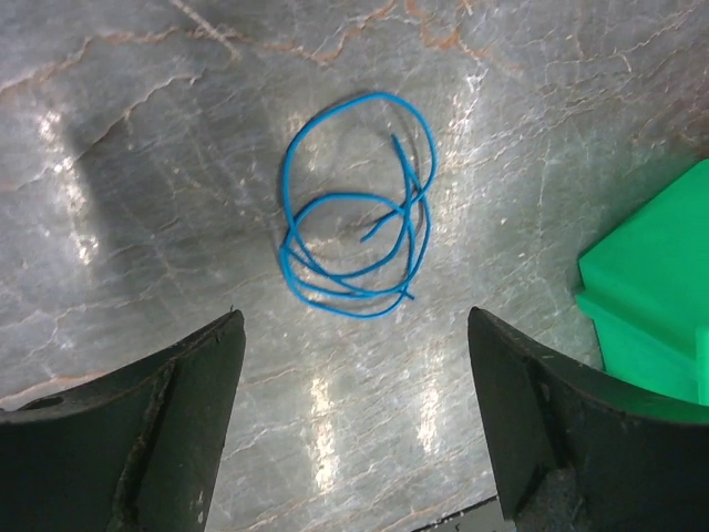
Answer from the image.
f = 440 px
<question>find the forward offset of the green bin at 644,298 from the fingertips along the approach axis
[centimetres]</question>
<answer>4 cm along the approach axis.</answer>
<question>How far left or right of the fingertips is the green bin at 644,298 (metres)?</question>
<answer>My estimate is 0.14 m right.</answer>
